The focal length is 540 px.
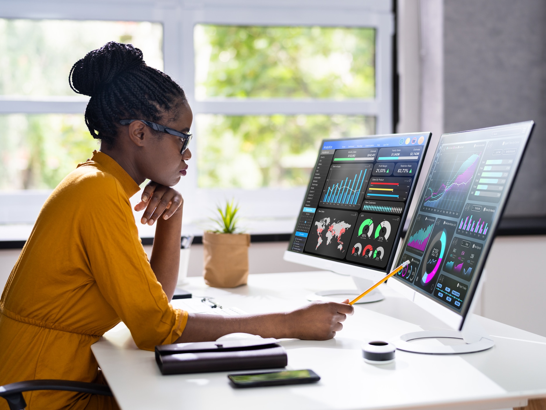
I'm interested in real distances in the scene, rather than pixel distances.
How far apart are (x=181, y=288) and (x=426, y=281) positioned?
97cm

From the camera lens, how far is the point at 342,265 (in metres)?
1.58

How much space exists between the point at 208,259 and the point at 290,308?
48cm

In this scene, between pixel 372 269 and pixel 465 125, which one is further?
pixel 465 125

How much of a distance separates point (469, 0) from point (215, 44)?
1.33 m

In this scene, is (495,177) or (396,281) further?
(396,281)

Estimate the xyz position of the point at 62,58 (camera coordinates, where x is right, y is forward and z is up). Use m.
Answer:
(-1.04, 2.68, 0.73)

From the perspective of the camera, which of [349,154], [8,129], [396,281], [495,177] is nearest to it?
[495,177]

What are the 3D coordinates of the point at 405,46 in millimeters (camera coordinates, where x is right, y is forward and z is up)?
(717, 2909, 854)

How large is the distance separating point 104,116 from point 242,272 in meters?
0.79

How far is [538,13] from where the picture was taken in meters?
2.86

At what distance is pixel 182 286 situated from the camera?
1.92m

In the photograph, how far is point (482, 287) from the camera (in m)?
2.55

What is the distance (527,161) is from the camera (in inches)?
113

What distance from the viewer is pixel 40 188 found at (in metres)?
2.72

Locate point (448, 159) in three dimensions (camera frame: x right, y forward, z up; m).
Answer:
(0.41, 1.27, 0.11)

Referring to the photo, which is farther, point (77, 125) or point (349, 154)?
point (77, 125)

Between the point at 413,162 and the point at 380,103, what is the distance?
5.17 ft

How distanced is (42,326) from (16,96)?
1853mm

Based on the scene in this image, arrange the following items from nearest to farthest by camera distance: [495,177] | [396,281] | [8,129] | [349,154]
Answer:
[495,177], [396,281], [349,154], [8,129]

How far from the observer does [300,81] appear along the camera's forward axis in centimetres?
294

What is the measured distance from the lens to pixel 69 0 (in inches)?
104

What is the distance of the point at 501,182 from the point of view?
3.33 feet
